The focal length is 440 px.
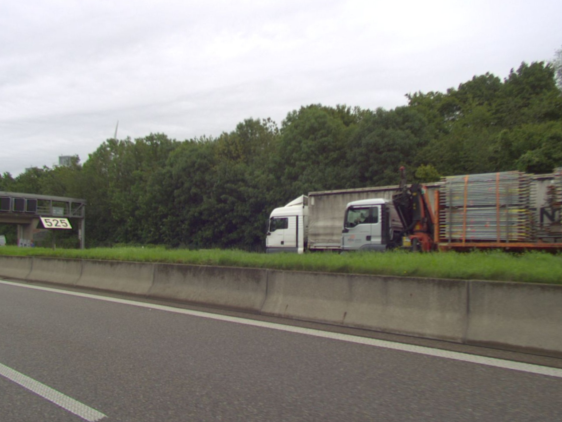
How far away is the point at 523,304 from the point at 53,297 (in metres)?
10.3

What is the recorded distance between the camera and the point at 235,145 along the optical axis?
2092 inches

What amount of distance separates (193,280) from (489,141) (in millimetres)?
30045

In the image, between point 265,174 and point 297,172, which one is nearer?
point 297,172

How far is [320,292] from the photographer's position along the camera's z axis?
7.45 m

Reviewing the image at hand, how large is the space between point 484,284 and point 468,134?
33.8m

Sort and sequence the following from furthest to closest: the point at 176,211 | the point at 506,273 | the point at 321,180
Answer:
1. the point at 176,211
2. the point at 321,180
3. the point at 506,273

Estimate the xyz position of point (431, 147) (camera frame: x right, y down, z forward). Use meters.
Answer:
(13.34, -5.48, 40.94)

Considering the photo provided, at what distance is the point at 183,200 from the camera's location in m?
54.0

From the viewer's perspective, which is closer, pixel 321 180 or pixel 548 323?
pixel 548 323

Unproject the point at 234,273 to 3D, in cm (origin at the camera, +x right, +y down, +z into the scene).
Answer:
(-94, 120, 866)

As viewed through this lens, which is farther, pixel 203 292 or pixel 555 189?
pixel 555 189

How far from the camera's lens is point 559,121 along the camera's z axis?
3929 cm

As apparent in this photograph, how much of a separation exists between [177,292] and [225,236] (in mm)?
43387

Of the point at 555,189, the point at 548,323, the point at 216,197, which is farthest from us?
the point at 216,197

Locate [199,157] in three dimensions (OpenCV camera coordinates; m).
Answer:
(-10.20, -6.42, 54.39)

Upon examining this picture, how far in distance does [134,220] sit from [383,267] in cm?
6056

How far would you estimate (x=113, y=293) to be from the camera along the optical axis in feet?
36.0

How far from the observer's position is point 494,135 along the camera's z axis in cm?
3840

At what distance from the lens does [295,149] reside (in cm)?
4526

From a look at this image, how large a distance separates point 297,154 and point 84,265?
34.1 meters

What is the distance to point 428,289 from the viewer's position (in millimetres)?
6372

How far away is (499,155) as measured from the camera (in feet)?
116
